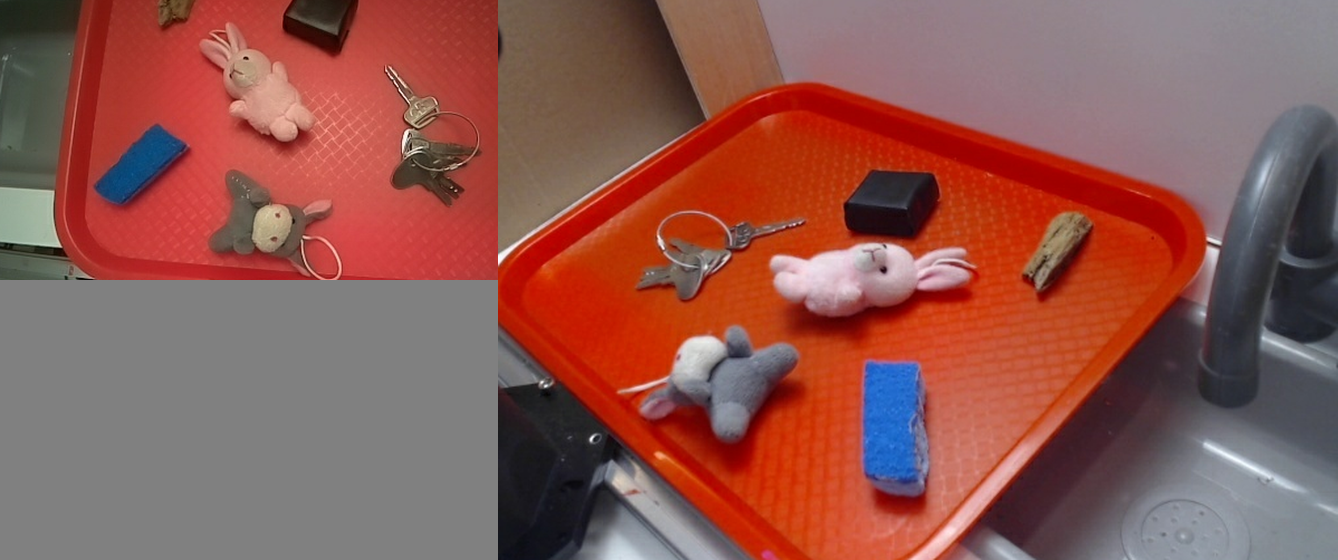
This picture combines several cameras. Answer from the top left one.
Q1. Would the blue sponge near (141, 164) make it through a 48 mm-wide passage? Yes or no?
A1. yes

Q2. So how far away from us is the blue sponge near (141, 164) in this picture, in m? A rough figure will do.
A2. 0.27 m

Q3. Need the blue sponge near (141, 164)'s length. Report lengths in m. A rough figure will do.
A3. 0.07 m

